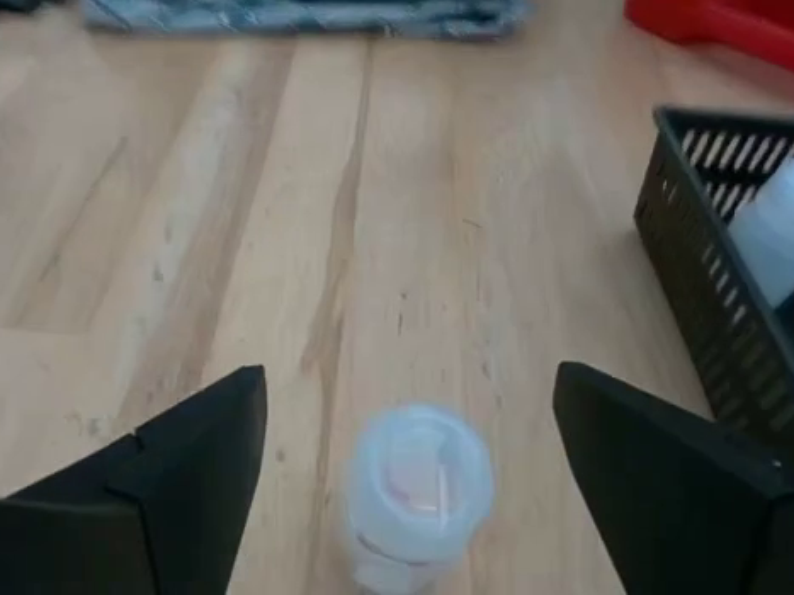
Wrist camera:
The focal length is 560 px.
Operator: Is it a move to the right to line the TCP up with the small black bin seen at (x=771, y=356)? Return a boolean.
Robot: true
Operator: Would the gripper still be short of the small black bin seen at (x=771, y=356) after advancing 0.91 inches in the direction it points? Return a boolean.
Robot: true
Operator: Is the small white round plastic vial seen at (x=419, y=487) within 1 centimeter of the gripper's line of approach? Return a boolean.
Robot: false
